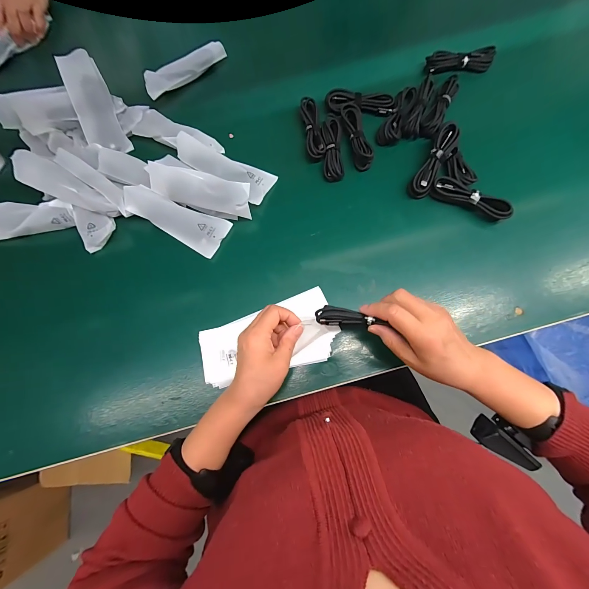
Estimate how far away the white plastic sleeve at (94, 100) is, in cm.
43.5
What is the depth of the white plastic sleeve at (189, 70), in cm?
47.9
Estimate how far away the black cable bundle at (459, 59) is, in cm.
46.1
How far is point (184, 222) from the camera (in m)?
0.392
